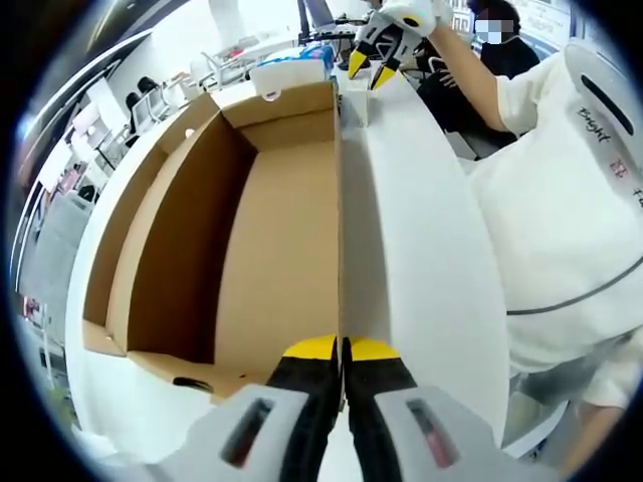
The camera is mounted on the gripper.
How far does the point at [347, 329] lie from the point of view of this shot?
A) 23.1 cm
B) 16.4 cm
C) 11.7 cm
B)
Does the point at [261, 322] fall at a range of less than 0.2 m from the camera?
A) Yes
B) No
A)
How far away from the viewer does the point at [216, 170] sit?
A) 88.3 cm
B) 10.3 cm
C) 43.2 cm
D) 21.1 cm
D)
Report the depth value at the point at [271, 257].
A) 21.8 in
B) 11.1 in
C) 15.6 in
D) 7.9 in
D)
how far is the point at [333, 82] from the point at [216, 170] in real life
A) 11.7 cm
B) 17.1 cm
B)
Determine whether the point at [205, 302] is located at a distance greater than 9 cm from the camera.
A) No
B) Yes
B)
